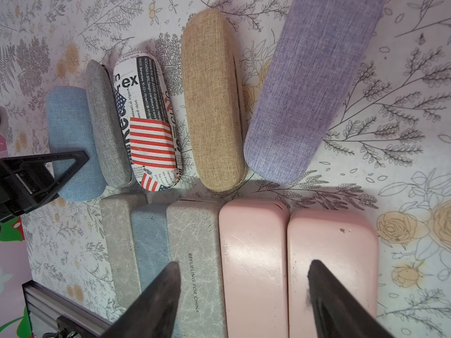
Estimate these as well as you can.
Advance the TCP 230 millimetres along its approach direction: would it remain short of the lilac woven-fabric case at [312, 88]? No.
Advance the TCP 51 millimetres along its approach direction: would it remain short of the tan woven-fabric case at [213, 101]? Yes.
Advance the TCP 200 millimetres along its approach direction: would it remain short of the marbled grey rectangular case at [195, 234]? No.
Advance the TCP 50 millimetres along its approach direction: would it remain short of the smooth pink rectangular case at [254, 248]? Yes.
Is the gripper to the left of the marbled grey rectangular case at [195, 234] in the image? No.
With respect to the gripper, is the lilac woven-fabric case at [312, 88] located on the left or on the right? Right.
